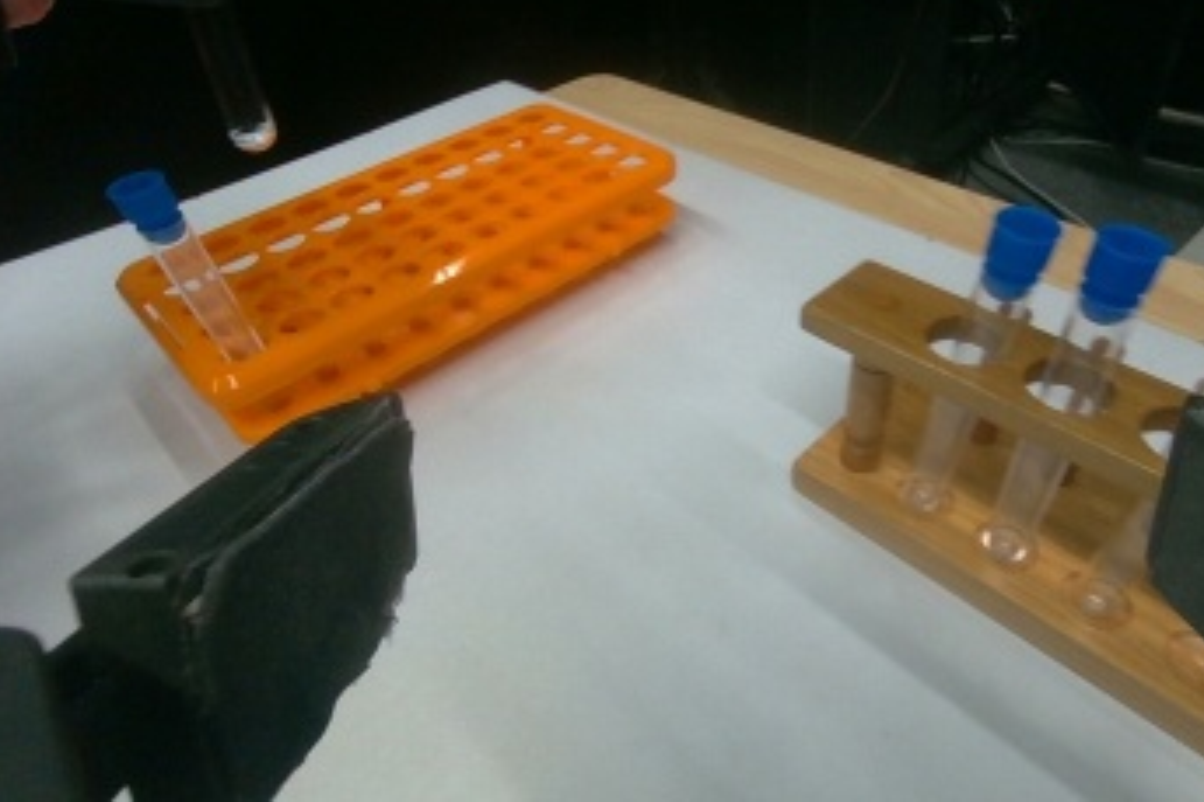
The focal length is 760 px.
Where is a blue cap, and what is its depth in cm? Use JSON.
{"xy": [1027, 229], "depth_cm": 18.1}
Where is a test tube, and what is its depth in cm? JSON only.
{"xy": [145, 197], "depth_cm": 23.8}
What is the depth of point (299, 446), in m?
0.073
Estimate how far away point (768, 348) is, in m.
0.348
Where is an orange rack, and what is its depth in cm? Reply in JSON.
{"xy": [397, 260], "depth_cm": 33.2}
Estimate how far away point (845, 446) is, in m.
0.269
